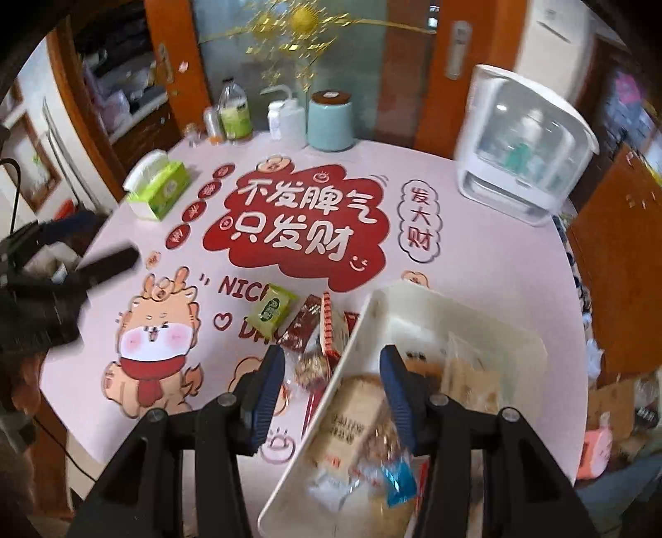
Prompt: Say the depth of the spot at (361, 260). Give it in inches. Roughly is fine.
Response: 15 inches

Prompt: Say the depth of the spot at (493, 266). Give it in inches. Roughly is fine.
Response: 15 inches

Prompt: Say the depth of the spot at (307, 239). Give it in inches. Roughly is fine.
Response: 16 inches

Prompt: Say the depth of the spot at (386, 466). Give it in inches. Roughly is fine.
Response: 8 inches

